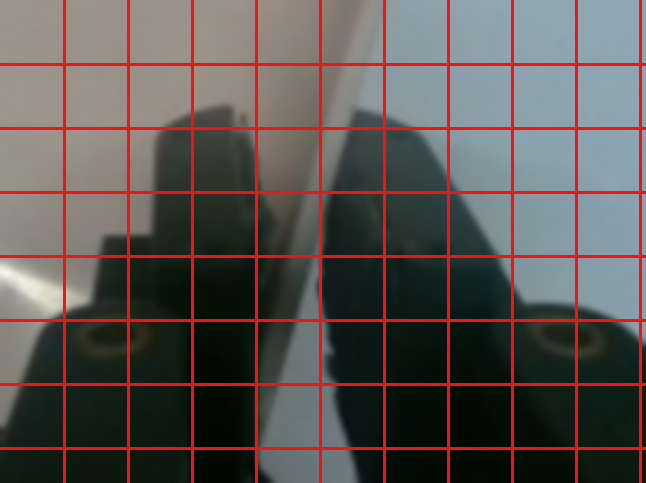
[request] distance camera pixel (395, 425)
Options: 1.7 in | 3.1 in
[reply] 3.1 in
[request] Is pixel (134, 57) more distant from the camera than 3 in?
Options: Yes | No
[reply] Yes
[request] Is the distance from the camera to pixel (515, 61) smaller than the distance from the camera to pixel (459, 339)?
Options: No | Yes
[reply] No
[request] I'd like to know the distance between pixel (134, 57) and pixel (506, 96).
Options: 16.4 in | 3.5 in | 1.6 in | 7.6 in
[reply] 3.5 in
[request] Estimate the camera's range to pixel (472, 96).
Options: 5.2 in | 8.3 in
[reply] 8.3 in
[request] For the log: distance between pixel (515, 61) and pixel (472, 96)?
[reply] 0.5 in
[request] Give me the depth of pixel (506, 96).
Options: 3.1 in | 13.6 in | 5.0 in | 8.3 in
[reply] 8.3 in
